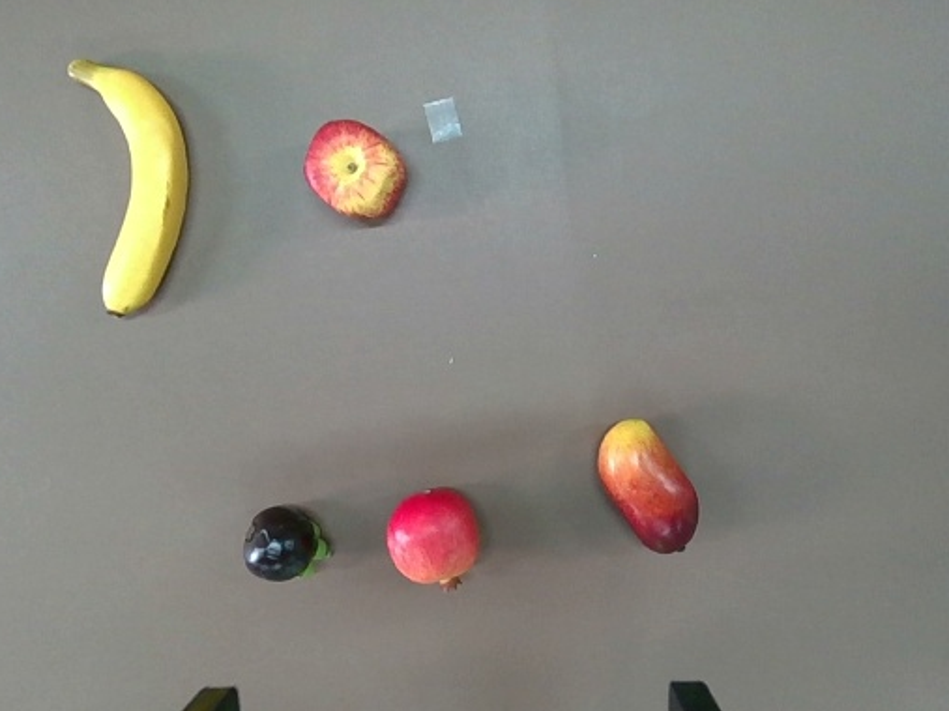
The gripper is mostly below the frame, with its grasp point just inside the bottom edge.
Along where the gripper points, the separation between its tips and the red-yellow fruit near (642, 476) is 43 cm.
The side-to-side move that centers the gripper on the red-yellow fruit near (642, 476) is 12 cm to the right.
